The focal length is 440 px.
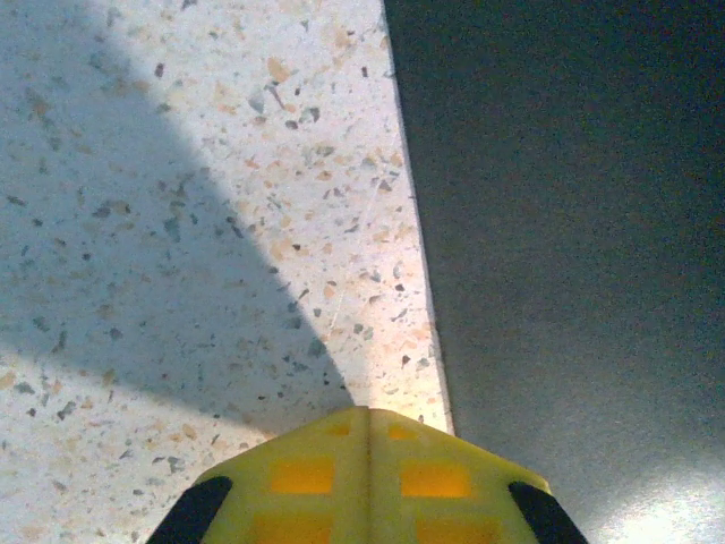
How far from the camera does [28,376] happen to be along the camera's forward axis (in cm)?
8.0

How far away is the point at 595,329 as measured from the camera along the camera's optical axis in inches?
3.93

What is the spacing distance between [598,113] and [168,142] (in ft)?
0.279

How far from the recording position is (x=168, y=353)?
84 mm

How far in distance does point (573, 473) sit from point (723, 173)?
0.077 m

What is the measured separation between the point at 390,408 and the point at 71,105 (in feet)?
0.270

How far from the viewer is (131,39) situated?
0.074 m

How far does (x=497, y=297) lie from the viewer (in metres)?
0.094

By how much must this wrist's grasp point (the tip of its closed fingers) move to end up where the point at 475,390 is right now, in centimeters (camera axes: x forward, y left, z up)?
(0.4, -2.4, 0.8)

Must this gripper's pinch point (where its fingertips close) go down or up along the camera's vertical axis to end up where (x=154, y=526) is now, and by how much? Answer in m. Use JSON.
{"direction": "down", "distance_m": 0.018}

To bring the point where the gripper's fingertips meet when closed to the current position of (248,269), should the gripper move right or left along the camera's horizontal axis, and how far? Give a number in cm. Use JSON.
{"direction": "left", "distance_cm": 2.3}

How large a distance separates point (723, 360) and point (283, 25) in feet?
0.416

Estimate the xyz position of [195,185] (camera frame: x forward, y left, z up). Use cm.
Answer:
(8.0, 3.0, 1.6)

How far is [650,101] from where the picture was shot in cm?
9.2

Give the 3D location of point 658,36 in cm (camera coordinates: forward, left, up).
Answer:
(9.0, -6.1, 4.9)

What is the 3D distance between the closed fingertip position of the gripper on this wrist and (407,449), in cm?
2.2

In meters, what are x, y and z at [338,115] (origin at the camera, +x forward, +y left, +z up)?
(0.082, 0.005, 0.029)

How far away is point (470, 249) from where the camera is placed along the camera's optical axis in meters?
0.091

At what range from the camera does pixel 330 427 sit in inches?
3.18

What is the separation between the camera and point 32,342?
7.9cm

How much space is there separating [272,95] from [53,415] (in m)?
0.072
